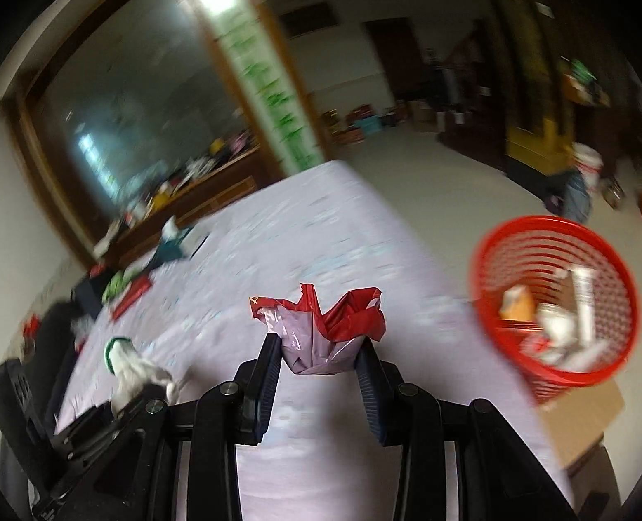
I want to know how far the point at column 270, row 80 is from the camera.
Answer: The camera is 972 mm from the point at column 270, row 80.
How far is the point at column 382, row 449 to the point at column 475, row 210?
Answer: It's about 1753 mm.
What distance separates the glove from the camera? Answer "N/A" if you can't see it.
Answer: The camera is 150 mm from the glove.
